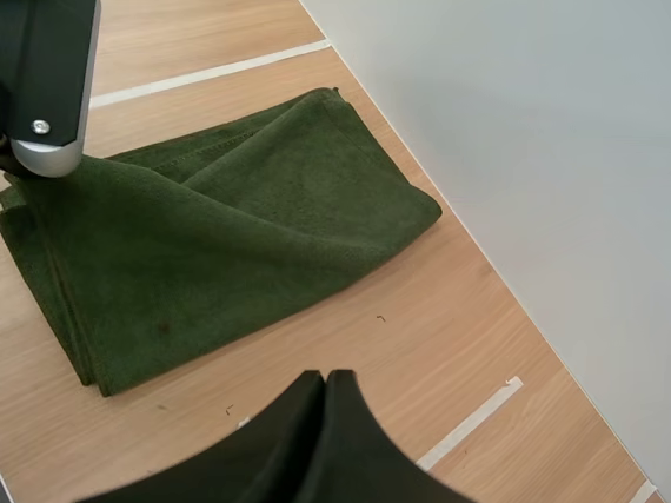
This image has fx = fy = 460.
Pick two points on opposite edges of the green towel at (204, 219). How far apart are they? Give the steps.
True size ≈ 34.5 cm
Opposite edges: (35, 296), (376, 142)
Apparent size = √((376 - 35)² + (296 - 142)²) = 374 px
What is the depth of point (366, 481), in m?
0.062
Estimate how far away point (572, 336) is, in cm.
45.9
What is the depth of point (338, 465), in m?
0.067
